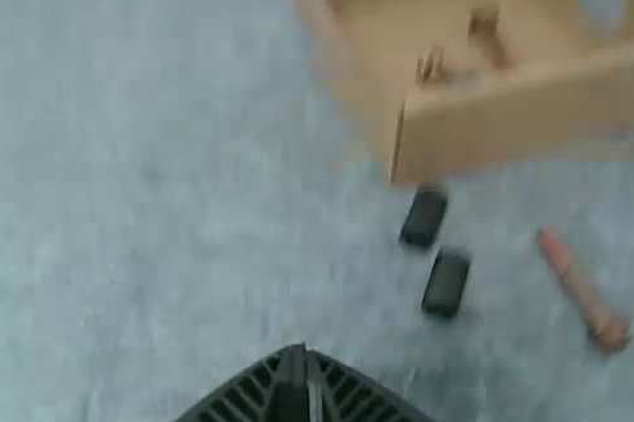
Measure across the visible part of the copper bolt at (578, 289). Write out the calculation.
True size ≈ 7.3 cm
Opposite edges: (538, 238), (624, 346)
Size in pixels = √((624 - 538)² + (346 - 238)²) = 138 px
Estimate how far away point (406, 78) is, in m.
0.39
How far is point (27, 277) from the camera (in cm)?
29.8
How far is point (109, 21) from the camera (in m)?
0.42
